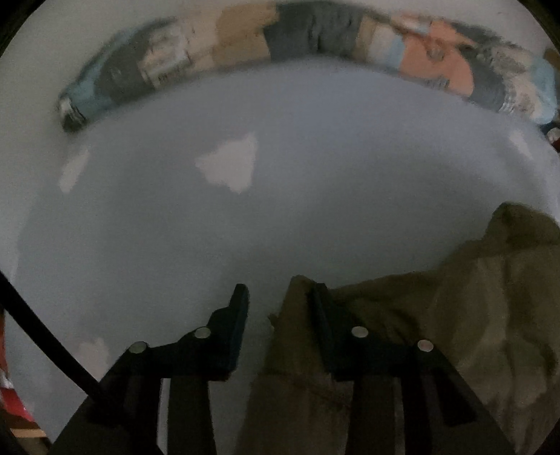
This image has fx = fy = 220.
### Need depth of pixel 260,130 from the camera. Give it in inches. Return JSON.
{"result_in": 10.6}

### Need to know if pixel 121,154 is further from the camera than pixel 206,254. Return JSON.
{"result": true}

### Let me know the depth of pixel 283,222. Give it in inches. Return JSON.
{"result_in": 8.2}

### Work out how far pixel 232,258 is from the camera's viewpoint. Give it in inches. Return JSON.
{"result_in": 7.8}

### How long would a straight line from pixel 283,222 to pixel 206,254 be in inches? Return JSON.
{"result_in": 3.1}

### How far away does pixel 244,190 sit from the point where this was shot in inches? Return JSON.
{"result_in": 9.1}

